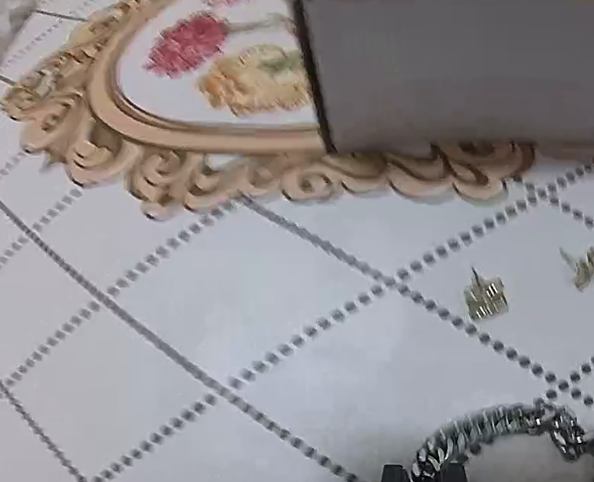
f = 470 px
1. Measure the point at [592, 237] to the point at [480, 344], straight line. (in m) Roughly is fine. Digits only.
0.06
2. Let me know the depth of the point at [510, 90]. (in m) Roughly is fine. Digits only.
0.13
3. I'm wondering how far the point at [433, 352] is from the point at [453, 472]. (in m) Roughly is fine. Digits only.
0.04
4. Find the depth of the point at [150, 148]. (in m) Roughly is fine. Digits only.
0.19
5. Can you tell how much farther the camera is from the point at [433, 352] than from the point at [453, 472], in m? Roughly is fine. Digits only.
0.03
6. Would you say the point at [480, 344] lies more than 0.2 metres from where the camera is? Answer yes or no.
No.
